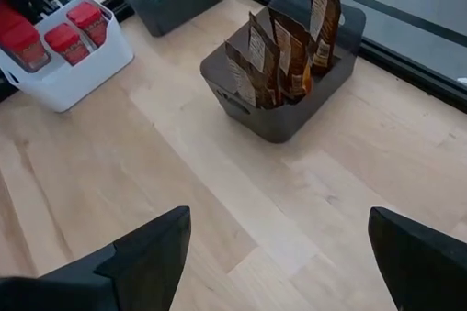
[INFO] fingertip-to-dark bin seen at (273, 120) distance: 25 cm
